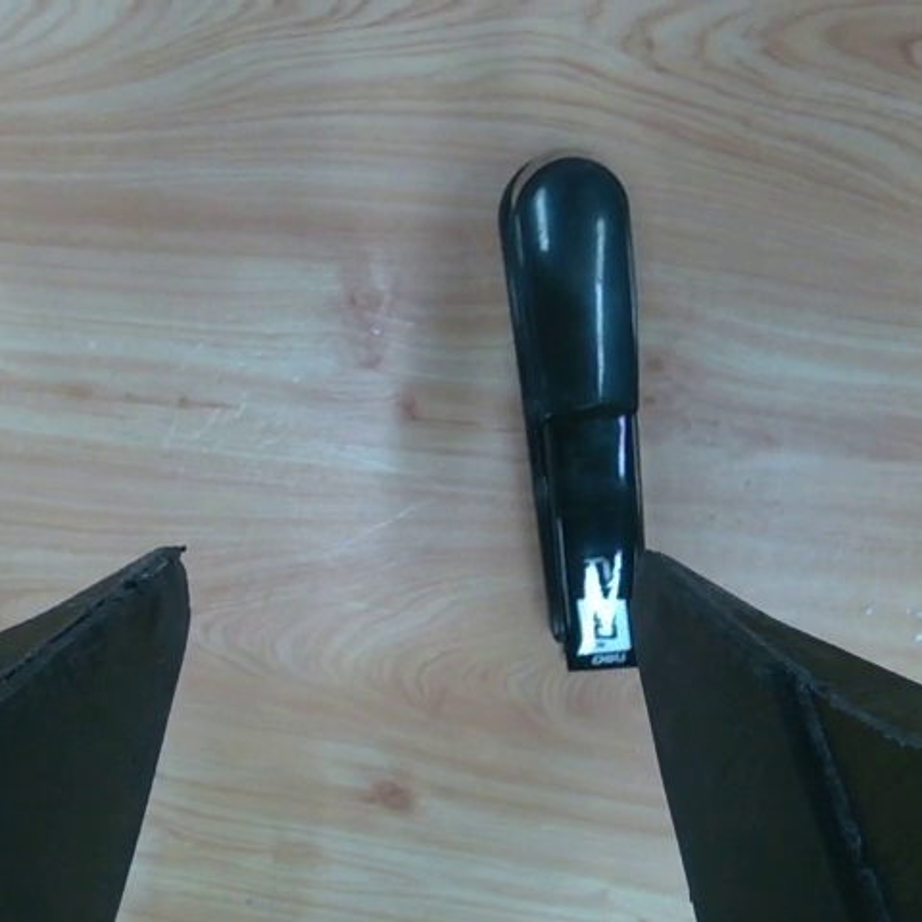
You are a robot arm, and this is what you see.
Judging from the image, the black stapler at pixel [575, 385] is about 14.2 cm long.
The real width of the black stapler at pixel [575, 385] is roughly 3.0 cm.
